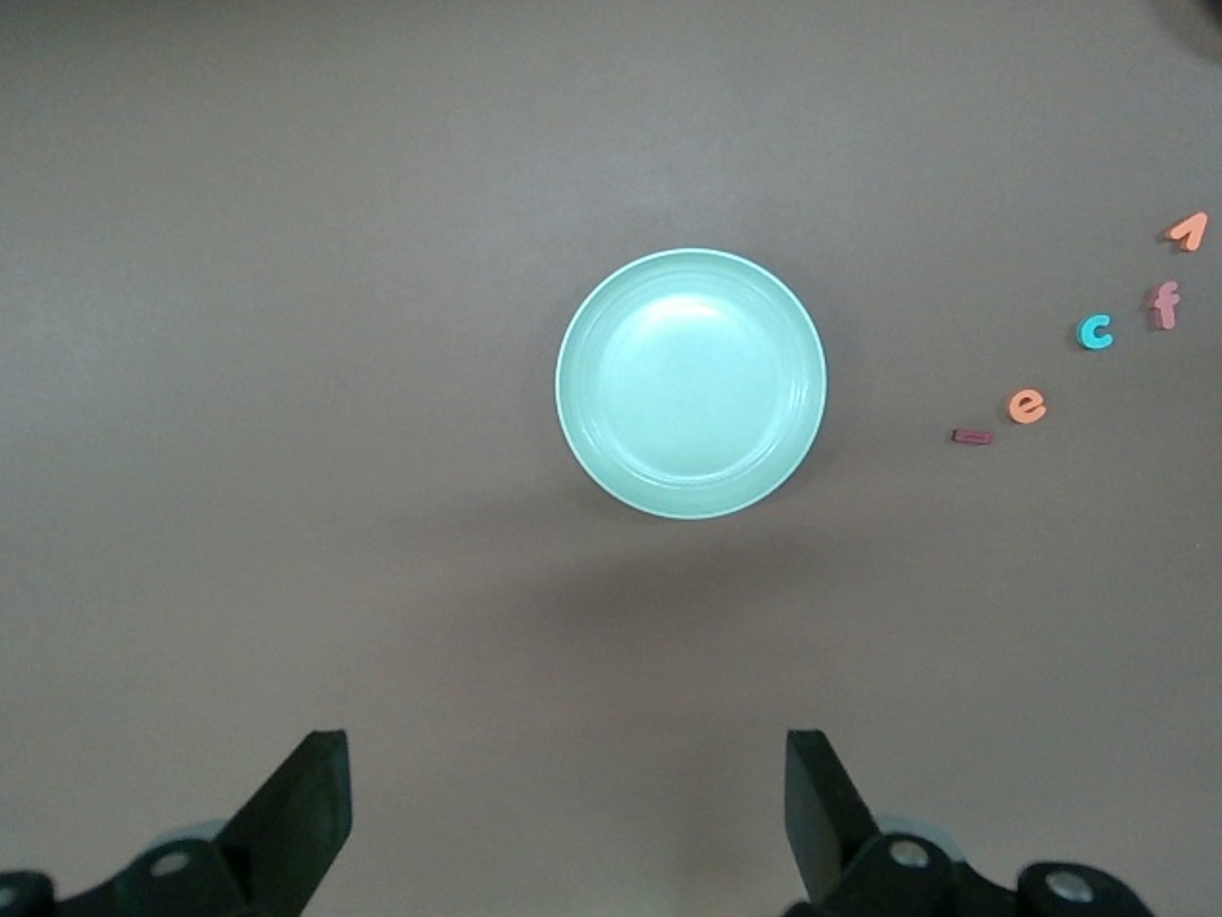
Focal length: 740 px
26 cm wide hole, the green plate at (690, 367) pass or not Yes
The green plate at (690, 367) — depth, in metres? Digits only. 0.556
